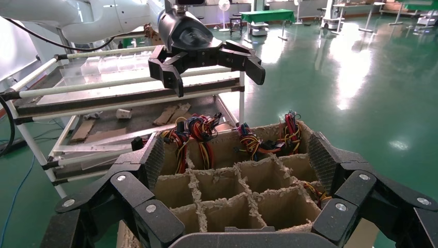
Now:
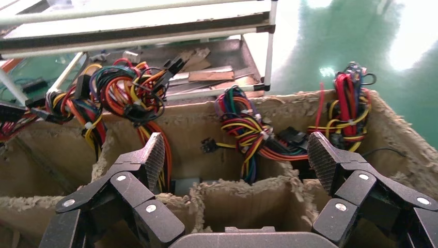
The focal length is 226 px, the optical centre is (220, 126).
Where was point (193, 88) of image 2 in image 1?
hidden
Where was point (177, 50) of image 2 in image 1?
[163, 106]
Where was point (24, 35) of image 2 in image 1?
[53, 102]
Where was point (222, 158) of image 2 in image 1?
[237, 160]
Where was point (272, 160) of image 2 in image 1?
[263, 153]
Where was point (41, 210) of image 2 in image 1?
[170, 181]
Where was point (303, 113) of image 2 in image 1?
[274, 133]
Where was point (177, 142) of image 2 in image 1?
[216, 152]
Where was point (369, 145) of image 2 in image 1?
[303, 144]
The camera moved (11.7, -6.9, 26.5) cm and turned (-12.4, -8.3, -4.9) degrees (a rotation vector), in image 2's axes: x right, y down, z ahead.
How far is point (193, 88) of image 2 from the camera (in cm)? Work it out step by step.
Same point in image 1: hidden, so can't triangulate
Estimated depth ≈ 116.4 cm
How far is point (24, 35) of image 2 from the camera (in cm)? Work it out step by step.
Same point in image 1: (53, 102)
Lens distortion: small
With the camera's turn undone = (53, 102) rotated by (12.4, 8.3, 4.9) degrees = (97, 43)
Shift in x = 97 - 24 = 73 px
Pixels from centre = 97 - 220 = -123 px
Depth = (focal length × move right - pixels from centre × move ahead) / shift = (226 × 11.7 - (-123) × 26.5) / 73 = (2644.2 - (-3259.5)) / 73 = 5903.7 / 73 = 80.9 cm
